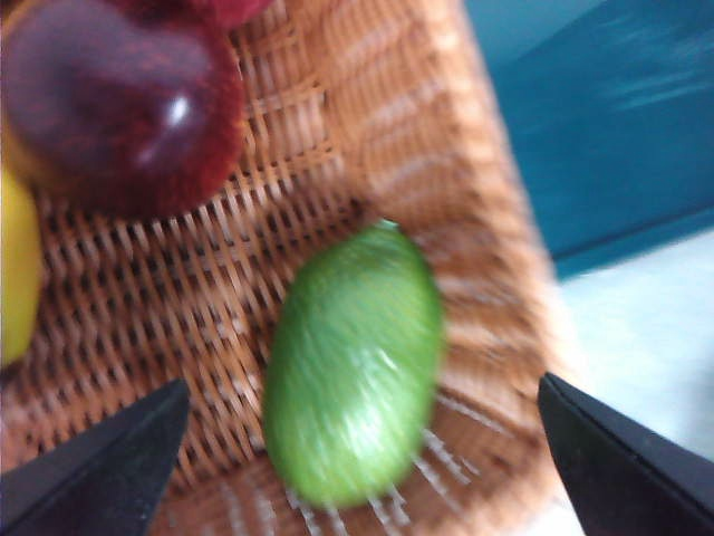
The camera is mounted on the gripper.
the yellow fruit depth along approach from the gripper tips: 27 mm
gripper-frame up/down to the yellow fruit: up: 20 mm
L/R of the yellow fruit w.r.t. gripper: left
